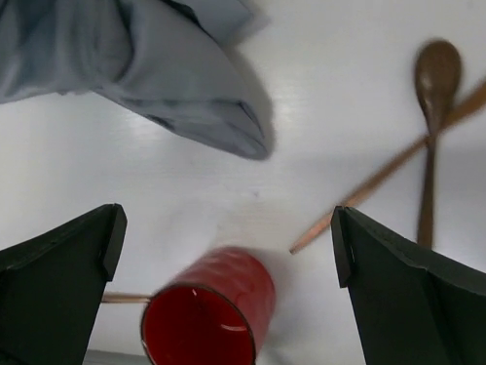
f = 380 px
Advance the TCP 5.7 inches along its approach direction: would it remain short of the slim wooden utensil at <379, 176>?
nope
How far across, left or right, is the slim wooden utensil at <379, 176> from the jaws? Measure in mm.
right 111 millimetres
